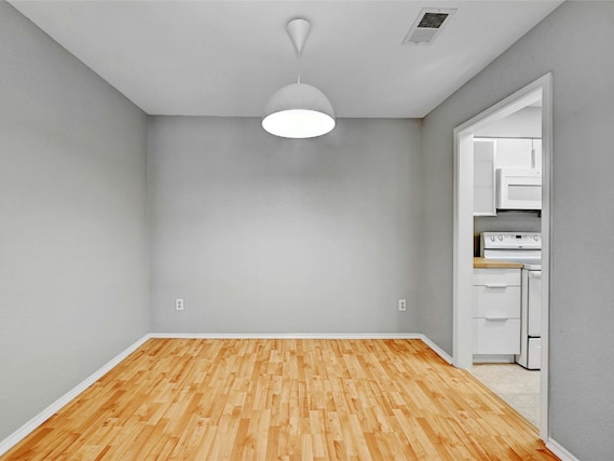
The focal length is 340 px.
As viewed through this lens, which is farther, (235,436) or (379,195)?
(379,195)

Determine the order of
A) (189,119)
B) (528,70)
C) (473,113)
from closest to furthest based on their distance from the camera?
(528,70) < (473,113) < (189,119)

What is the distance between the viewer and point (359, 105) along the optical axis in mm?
3525

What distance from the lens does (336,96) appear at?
10.7 feet

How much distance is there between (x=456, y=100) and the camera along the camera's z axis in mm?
3163

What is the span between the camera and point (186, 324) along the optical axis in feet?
12.8

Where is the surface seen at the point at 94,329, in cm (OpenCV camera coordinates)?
(-179, 84, 277)

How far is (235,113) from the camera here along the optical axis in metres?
3.75

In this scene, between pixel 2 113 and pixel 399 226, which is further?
pixel 399 226

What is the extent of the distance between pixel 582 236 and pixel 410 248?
87.0 inches

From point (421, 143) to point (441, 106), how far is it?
22.6 inches

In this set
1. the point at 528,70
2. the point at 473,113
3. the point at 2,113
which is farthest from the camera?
the point at 473,113

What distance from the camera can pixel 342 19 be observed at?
2067mm

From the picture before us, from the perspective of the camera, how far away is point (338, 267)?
3962 millimetres

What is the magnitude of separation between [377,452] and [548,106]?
7.34ft

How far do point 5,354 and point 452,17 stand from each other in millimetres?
3264

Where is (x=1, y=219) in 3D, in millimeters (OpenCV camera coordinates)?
(-1723, -61, 1835)

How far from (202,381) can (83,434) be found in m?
0.90

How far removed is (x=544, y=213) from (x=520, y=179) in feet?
6.58

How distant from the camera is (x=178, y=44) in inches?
91.3

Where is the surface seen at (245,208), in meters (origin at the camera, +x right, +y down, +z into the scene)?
(-0.72, -0.25, 3.89)

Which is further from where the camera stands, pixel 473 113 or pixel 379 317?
pixel 379 317

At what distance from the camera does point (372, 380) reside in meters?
2.87
